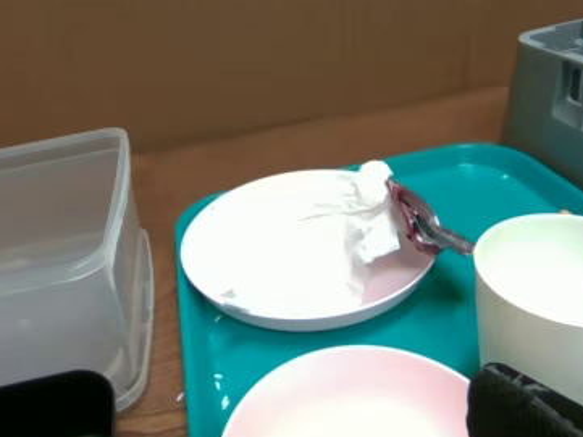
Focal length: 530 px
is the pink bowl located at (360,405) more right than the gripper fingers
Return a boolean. True
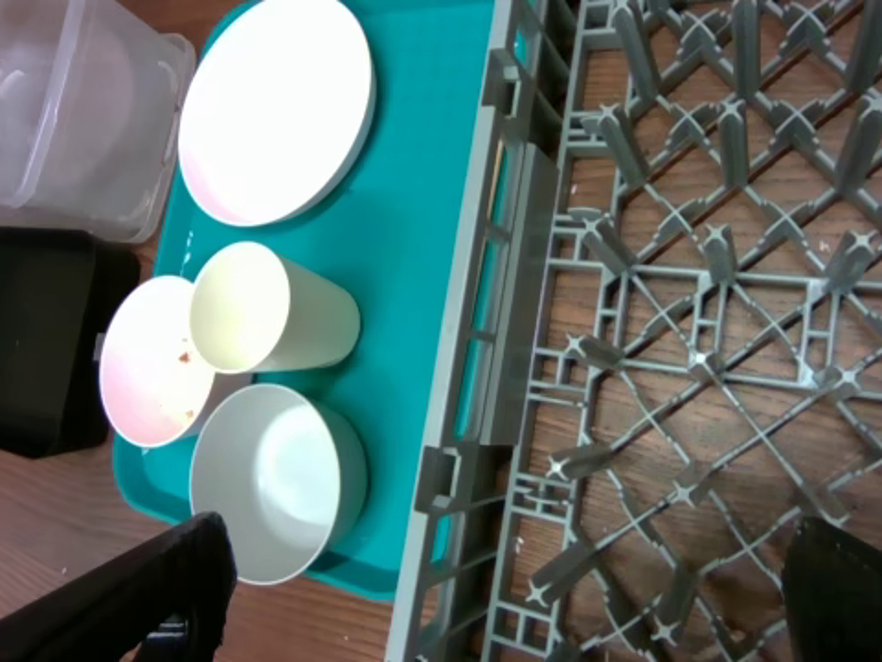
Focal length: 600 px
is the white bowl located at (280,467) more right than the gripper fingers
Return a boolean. False
